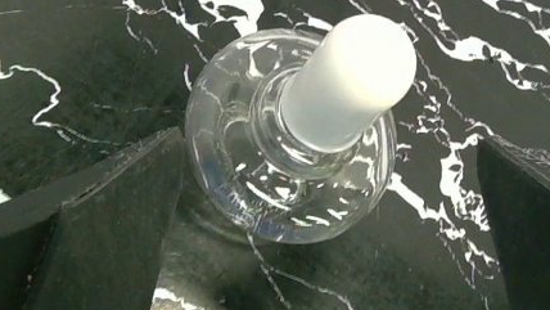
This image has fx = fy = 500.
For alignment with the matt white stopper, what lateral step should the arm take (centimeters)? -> Right: 0.5cm.
